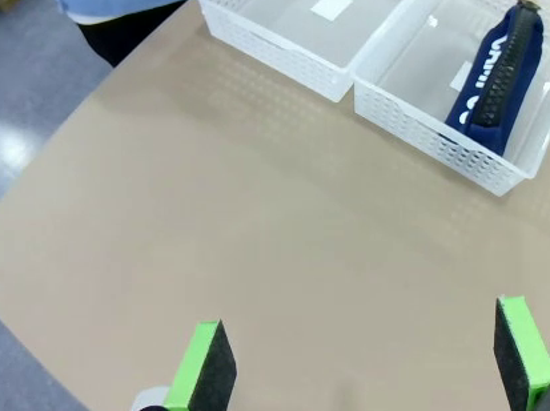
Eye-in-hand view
the pouch located at 500,81 to pixel 412,337 dist:
27.4 cm
camera range to the pouch located at 500,81:
44.7 cm
camera depth of pixel 39,216:
50.4 cm
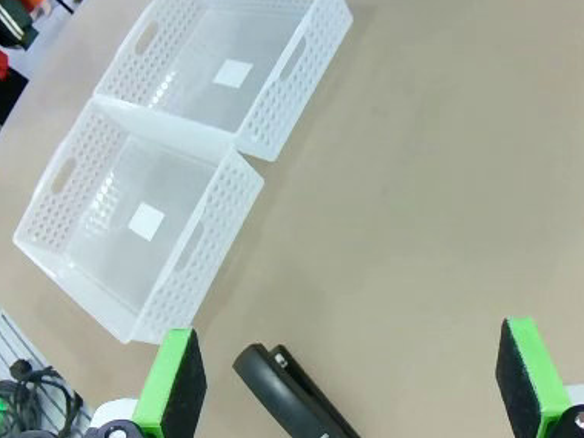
the white sticker located at 229,74 to pixel 151,103 dist:
13.2 cm
camera range to the white sticker located at 229,74:
67.0 cm
camera depth of pixel 438,162:
47.6 cm
